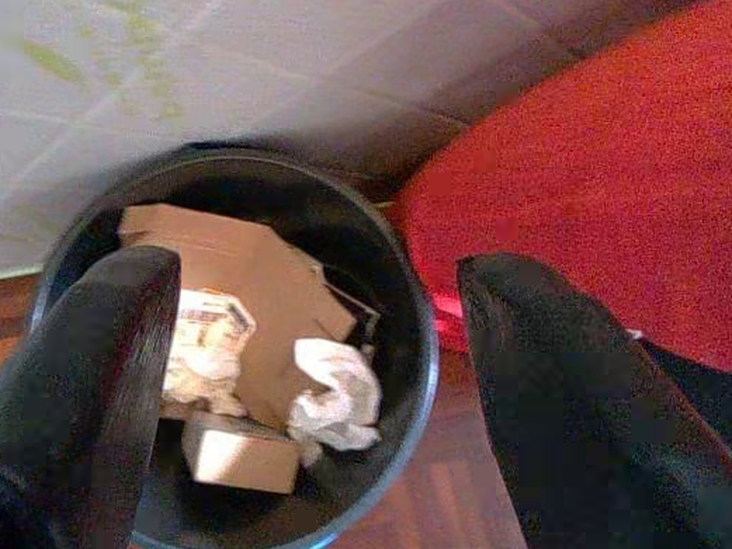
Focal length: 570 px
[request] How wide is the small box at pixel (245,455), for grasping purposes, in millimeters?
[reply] 59 mm
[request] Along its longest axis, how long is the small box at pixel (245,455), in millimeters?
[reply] 103 mm
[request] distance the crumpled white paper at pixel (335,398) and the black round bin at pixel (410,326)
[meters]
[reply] 0.084 m
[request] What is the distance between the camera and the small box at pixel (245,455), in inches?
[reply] 18.0 in
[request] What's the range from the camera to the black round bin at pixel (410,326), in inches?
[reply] 17.0 in
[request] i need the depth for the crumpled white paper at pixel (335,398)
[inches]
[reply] 17.7 in
